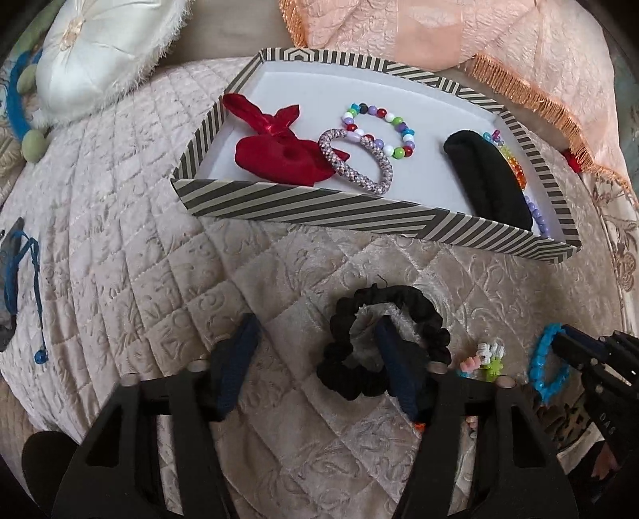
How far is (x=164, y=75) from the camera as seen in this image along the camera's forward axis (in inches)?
10.11

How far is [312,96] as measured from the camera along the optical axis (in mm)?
210

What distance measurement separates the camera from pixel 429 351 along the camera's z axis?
114mm

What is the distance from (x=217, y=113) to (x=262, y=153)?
74 millimetres

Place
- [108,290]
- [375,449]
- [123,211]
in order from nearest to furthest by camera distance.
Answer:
[375,449] → [108,290] → [123,211]

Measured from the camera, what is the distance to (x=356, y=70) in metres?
0.227

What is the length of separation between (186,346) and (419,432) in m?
0.133

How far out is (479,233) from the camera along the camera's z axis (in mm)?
133

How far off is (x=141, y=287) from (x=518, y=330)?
10.10 inches

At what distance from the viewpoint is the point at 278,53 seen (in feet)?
0.689

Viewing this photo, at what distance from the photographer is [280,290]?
131 mm

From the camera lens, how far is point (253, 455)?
9.2 centimetres

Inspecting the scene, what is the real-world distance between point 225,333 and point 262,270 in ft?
0.133

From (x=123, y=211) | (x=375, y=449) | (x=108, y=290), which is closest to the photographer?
(x=375, y=449)

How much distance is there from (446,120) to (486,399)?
0.280 m

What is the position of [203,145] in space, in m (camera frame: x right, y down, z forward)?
(-0.076, -0.078, 0.141)

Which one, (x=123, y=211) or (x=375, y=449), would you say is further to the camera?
(x=123, y=211)

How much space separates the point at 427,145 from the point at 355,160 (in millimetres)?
83

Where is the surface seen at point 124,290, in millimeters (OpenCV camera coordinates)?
(-122, 18, 121)

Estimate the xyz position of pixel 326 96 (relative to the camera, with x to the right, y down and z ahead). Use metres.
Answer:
(0.010, -0.169, 0.211)

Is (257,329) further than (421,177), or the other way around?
(421,177)

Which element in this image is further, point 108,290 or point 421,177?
point 421,177

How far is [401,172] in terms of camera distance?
0.173 meters
